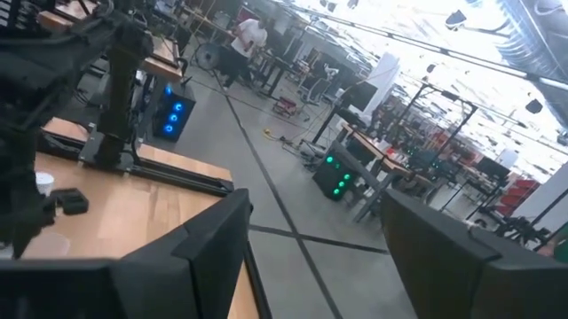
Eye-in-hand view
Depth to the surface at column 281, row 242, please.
2.53 m
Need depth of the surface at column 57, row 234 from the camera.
0.54 m
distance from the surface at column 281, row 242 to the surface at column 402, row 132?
2.57 m
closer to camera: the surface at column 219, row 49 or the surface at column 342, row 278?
The surface at column 342, row 278
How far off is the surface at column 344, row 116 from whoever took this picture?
4.69 m
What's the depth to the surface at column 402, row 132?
4.09 m
